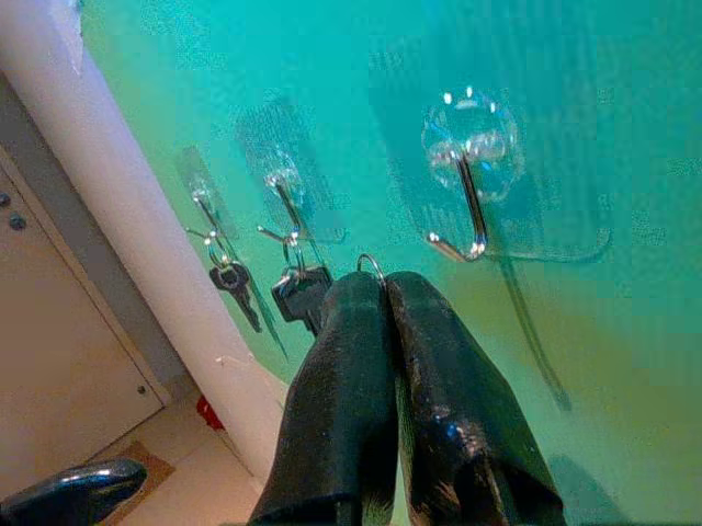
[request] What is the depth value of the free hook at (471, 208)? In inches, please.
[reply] 4.4
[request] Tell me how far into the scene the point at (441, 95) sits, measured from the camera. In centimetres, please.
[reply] 10.2
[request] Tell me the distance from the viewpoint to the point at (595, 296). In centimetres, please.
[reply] 9.9
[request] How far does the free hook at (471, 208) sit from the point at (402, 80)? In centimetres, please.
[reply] 3.6
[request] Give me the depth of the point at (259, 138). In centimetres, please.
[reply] 17.6
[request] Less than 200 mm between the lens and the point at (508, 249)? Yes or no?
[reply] yes
